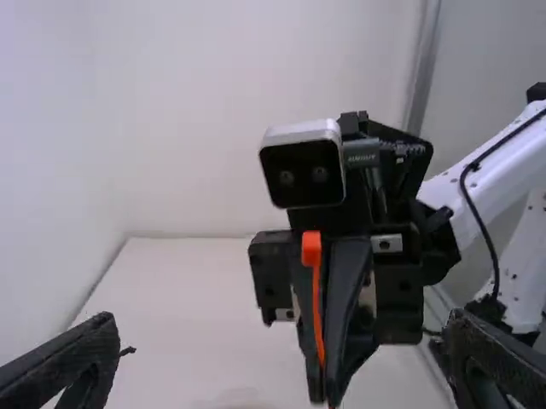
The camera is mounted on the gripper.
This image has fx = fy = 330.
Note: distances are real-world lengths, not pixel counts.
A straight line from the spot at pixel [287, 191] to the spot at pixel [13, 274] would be 55 cm long.
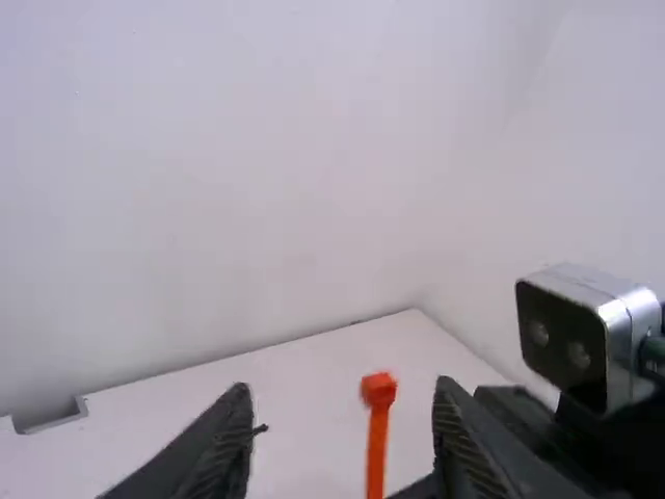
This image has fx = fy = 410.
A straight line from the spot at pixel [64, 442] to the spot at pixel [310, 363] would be 36 cm long.
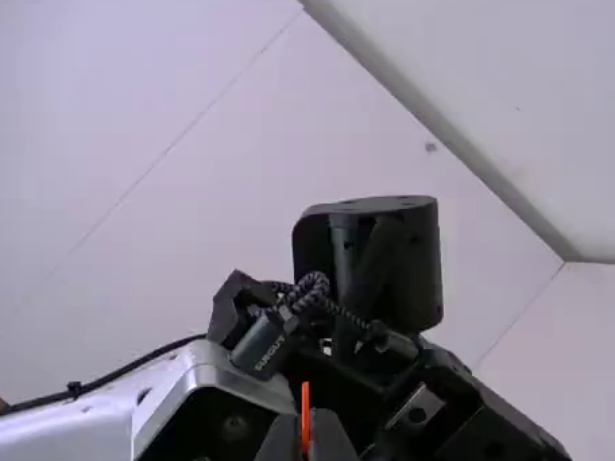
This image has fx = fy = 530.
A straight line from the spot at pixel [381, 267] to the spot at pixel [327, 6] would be 77 cm long.
